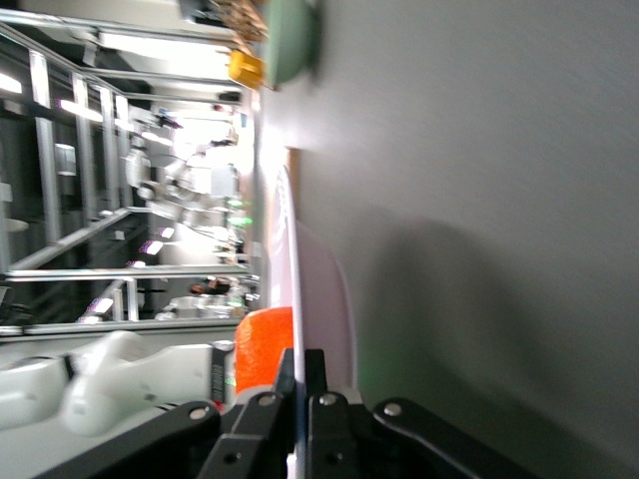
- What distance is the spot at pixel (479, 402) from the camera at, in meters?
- It's about 0.172 m away.
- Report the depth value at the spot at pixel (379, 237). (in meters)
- It's roughly 0.285 m from the lens.
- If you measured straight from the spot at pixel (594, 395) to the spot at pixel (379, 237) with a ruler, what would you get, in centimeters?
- I'd say 17.9 cm.
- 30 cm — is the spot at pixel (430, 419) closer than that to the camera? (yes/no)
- yes
